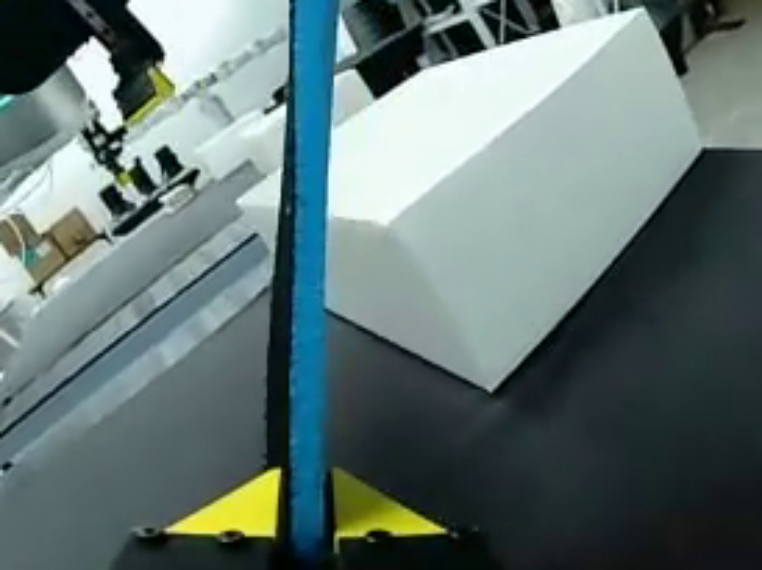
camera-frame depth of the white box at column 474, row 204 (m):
0.338
